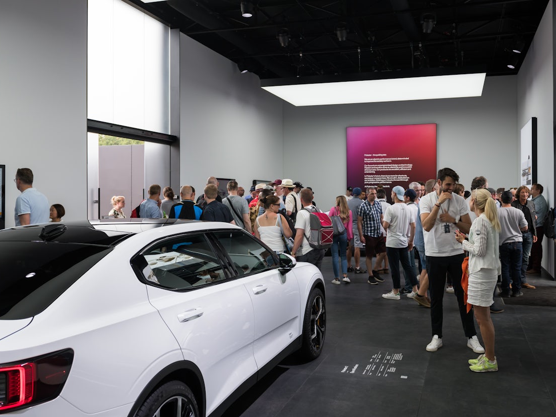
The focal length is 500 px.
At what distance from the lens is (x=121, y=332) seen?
203 centimetres

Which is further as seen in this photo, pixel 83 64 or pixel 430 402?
pixel 83 64

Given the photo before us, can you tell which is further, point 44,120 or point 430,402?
point 44,120

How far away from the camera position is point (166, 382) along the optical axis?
2291 millimetres

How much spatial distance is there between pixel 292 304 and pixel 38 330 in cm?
232

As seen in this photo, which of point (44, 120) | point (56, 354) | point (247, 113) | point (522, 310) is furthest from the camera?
point (247, 113)

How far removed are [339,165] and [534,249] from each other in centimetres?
856

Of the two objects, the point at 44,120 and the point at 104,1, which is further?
the point at 104,1

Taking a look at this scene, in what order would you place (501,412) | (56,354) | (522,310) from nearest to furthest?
1. (56,354)
2. (501,412)
3. (522,310)

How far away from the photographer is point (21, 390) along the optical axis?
1649 millimetres

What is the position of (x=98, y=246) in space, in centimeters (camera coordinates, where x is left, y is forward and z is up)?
(86, 237, -18)

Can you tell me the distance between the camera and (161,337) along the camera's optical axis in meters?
2.23

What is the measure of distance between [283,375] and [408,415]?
1122mm

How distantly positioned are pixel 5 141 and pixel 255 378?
18.8ft

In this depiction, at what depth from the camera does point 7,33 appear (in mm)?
7068

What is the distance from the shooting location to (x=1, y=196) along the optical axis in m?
6.90

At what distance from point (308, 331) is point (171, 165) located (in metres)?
7.88

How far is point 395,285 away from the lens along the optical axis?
7226 mm

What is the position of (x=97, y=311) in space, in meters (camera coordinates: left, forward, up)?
(0.73, 2.00, -0.42)

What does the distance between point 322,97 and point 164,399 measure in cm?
1126

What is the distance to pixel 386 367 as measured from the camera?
4313 millimetres

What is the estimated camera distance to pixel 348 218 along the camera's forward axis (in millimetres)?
8683

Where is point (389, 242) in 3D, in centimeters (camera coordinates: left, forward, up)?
(-158, 706, -49)
